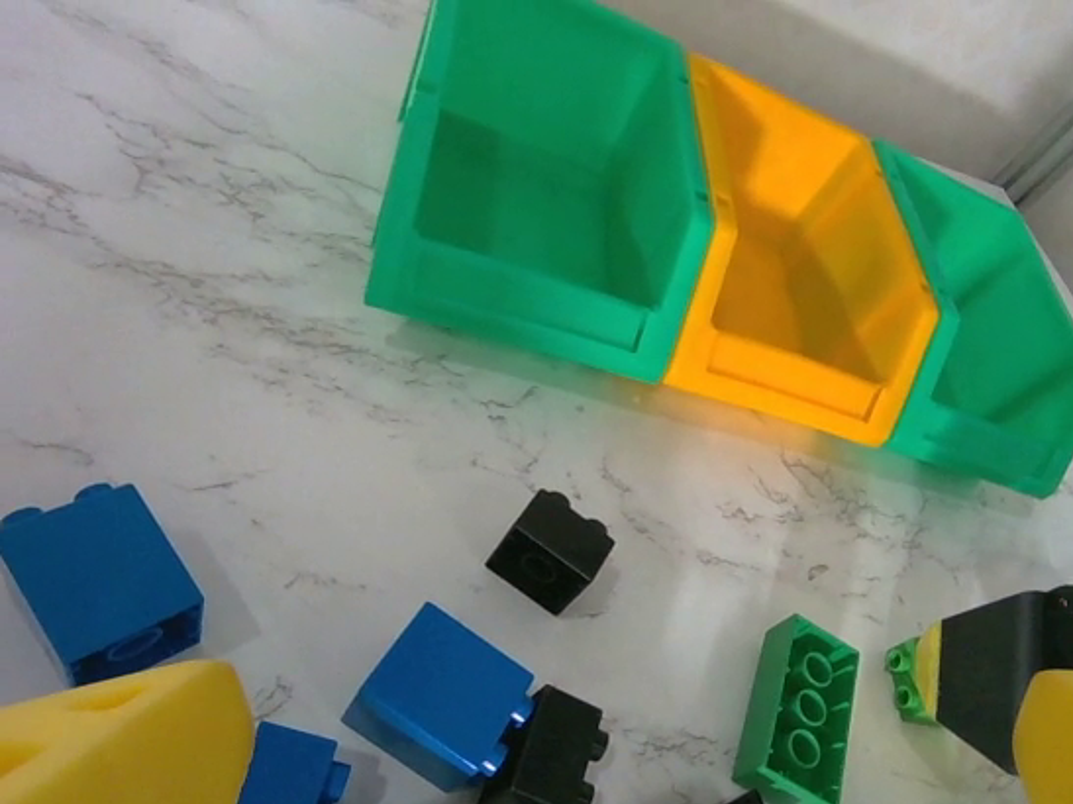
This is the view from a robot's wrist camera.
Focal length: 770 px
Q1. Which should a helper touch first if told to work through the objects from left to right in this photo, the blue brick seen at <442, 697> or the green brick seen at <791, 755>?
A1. The blue brick.

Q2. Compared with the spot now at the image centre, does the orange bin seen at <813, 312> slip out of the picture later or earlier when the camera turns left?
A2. Earlier.

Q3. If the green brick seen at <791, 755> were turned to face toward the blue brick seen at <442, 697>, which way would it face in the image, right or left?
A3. Left.

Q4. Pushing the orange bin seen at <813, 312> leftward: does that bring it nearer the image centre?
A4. Yes.

